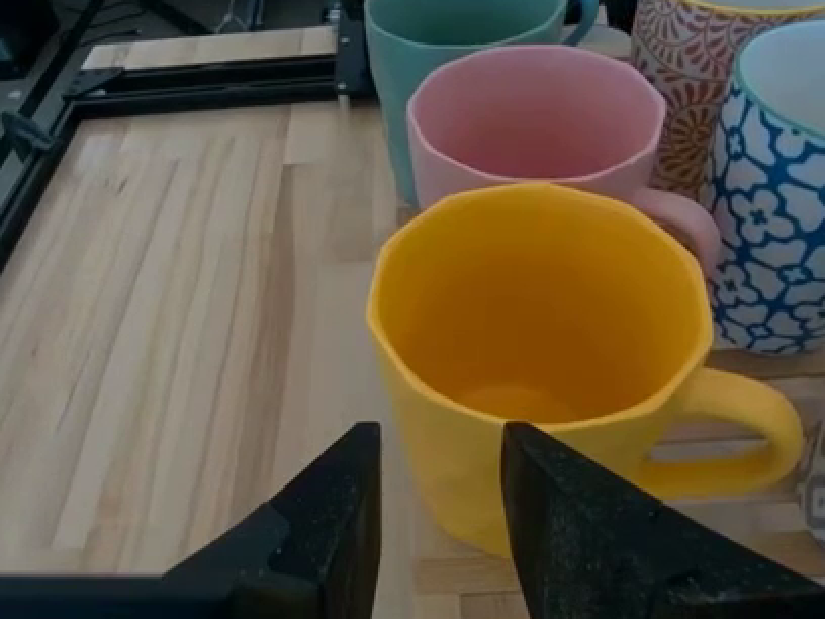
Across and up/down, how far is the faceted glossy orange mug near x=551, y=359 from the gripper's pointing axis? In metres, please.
0.046 m to the right; 0.030 m down
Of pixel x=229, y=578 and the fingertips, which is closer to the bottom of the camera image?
pixel x=229, y=578
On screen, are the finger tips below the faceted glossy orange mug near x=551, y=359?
yes
